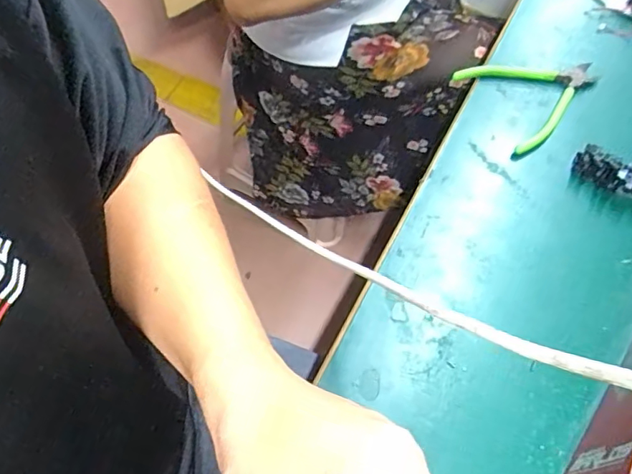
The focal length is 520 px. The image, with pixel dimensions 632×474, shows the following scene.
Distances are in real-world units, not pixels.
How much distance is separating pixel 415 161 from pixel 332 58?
257 mm

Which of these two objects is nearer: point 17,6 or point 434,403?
point 17,6

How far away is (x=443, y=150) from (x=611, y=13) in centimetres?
28.6

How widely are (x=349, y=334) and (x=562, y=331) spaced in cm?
16.3

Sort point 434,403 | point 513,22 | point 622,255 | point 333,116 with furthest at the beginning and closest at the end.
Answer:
point 333,116
point 513,22
point 622,255
point 434,403

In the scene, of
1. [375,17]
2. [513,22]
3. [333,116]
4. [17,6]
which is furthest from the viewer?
[333,116]

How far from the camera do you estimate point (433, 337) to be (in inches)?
15.82

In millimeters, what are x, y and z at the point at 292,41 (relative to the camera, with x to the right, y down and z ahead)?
(-35, -299, 798)

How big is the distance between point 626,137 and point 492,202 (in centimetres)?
16.5

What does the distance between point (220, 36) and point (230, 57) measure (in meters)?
0.60

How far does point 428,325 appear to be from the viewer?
0.41 meters

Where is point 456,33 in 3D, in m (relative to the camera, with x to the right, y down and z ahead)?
(0.202, -0.295, 0.757)

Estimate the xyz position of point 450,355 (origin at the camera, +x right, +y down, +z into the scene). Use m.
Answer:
(0.101, 0.089, 0.395)

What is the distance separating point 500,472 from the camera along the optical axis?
350mm

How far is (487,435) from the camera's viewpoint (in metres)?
0.36

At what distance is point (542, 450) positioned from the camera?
0.36 meters

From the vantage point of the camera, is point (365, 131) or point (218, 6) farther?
point (218, 6)

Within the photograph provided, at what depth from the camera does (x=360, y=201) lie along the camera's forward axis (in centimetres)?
106.2

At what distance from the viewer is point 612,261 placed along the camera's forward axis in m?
0.43

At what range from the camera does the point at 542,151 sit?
0.49 meters

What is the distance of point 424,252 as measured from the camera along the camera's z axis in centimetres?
43.8

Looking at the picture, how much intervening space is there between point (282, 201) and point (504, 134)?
2.257 feet

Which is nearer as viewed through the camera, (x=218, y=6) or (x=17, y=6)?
(x=17, y=6)
